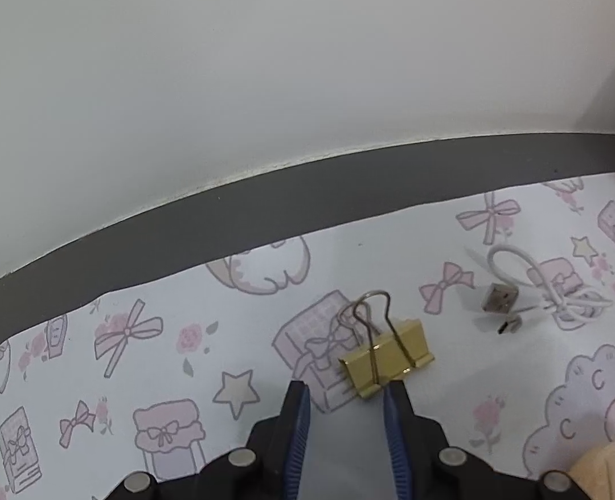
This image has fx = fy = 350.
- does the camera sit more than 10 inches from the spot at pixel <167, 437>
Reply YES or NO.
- NO
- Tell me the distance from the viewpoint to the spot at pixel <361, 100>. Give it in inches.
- 7.0 inches
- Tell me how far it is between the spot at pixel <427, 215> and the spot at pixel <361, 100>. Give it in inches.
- 2.9 inches
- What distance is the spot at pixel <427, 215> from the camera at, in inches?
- 7.0 inches
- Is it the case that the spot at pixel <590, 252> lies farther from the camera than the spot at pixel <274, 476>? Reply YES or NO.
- YES
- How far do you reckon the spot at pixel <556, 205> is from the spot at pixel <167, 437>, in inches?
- 9.8 inches
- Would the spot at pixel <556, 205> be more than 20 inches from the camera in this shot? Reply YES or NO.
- NO
